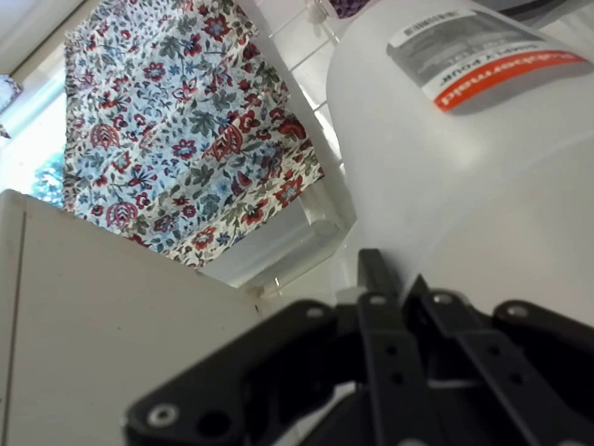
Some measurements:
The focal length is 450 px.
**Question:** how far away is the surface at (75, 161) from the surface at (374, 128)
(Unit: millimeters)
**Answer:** 857 mm

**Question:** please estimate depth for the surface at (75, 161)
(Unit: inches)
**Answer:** 35.3 in

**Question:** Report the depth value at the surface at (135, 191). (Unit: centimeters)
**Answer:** 75.4 cm

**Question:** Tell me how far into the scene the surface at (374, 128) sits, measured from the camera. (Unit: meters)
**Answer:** 0.183 m

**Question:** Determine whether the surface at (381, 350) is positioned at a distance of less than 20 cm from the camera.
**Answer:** yes

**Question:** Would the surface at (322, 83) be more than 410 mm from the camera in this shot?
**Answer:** yes

